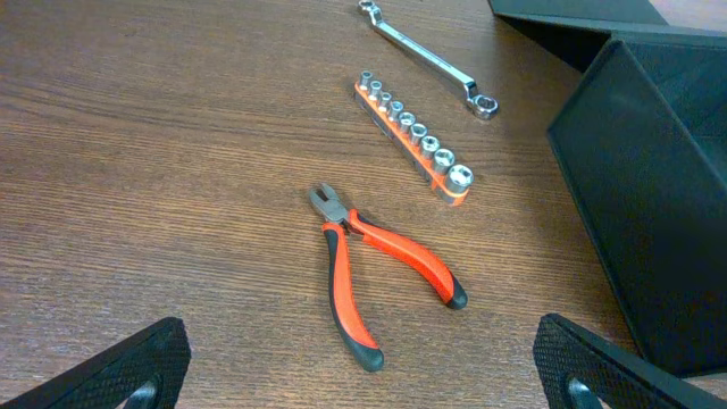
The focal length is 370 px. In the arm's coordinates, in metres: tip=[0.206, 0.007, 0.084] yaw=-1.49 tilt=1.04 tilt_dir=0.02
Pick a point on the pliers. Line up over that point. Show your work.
Pliers: at (344, 220)
Where the gripper would land: (339, 387)
Gap right in the image ≈ -0.002 m
Gap up in the image ≈ 0.086 m
Image right, in the arm's axes = (cos(yaw), sin(yaw)) = (cos(-1.49), sin(-1.49)) = (0.081, -0.997)
Image up, in the arm's axes = (-sin(yaw), cos(yaw)) = (0.997, 0.081)
Move = gap right × image right + gap up × image up = -0.002 × (0.081, -0.997) + 0.086 × (0.997, 0.081) = (0.086, 0.009) m
Goal = tip + move = (0.206, 0.007) + (0.086, 0.009) = (0.292, 0.016) m
Length of the move = √(0.086² + 0.009²) = 0.086 m
Lined up already (within 0.02 m)? 0.086 ≥ 0.02, so no
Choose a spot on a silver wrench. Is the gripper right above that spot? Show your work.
Silver wrench: at (483, 106)
Where the gripper would land: (339, 387)
Gap right in the image ≈ 0.103 m
Gap up in the image ≈ 0.200 m
Image right, in the arm's axes = (cos(yaw), sin(yaw)) = (cos(-1.49), sin(-1.49)) = (0.081, -0.997)
Image up, in the arm's axes = (-sin(yaw), cos(yaw)) = (0.997, 0.081)
Move = gap right × image right + gap up × image up = 0.103 × (0.081, -0.997) + 0.200 × (0.997, 0.081) = (0.208, -0.086) m
Goal = tip + move = (0.206, 0.007) + (0.208, -0.086) = (0.414, -0.079) m
Length of the move = √(0.208² + (-0.086)²) = 0.225 m
Lined up (within 0.02 m)? 0.225 ≥ 0.02, so no
